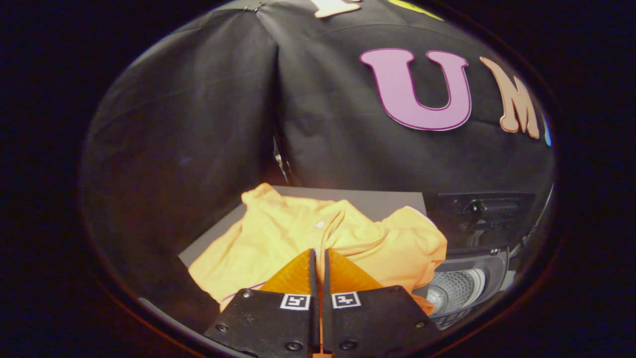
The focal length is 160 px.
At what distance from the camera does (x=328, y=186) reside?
629 mm

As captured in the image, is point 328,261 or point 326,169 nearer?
point 328,261

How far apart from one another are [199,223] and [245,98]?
1.378ft

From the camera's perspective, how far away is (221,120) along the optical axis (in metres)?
0.345

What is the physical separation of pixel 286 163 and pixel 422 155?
50.8cm

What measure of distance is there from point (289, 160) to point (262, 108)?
0.880ft

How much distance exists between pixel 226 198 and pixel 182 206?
0.137 meters

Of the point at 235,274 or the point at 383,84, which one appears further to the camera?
the point at 383,84

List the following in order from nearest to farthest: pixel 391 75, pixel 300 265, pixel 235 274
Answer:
pixel 300 265
pixel 235 274
pixel 391 75

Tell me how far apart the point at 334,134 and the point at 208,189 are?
418 millimetres

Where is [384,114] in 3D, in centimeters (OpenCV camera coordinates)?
(17.6, -22.9, 39.1)

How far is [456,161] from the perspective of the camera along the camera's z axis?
34.9 centimetres

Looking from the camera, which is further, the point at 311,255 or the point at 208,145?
the point at 208,145

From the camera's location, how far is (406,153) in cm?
42.3

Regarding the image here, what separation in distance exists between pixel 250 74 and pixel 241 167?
0.346m

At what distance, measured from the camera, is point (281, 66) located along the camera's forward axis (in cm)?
41.1

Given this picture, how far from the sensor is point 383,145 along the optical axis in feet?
1.462

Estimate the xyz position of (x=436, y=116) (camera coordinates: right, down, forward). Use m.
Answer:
(0.304, -0.211, 0.314)

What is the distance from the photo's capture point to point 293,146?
0.594 meters

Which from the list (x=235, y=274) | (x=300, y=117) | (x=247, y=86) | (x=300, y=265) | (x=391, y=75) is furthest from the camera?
(x=300, y=117)

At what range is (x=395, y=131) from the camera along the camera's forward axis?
404 millimetres

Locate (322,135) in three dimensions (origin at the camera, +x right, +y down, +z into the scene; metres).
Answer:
(0.003, -0.191, 0.518)

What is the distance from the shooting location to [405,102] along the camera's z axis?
1.112ft
